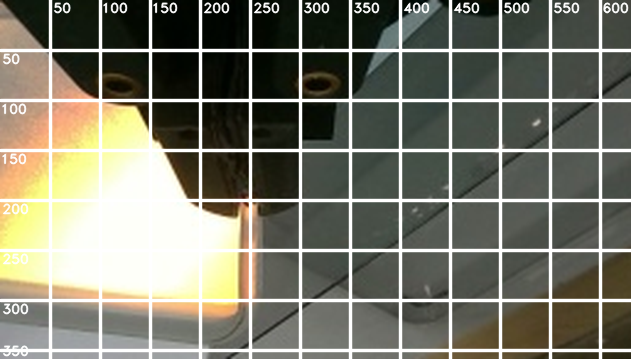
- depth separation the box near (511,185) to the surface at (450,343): 6.6 centimeters
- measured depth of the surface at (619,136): 26.2 centimeters
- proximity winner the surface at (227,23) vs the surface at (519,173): the surface at (227,23)
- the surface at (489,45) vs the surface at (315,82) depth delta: 10.4 centimeters
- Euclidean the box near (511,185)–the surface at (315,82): 23.2 centimeters
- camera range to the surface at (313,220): 20.7 centimeters
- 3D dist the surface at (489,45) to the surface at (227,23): 11.9 centimeters
